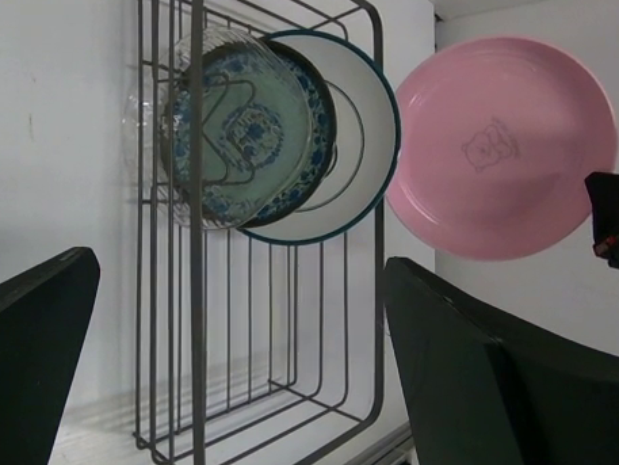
* **L/R of the pink plate near (509, 125) w.r.t. gripper:** right
* **end effector lateral offset to the dish rack near (260, 347) (cm):** 0.7 right
* **the pink plate near (509, 125) distance along gripper axis (cm):** 27.5
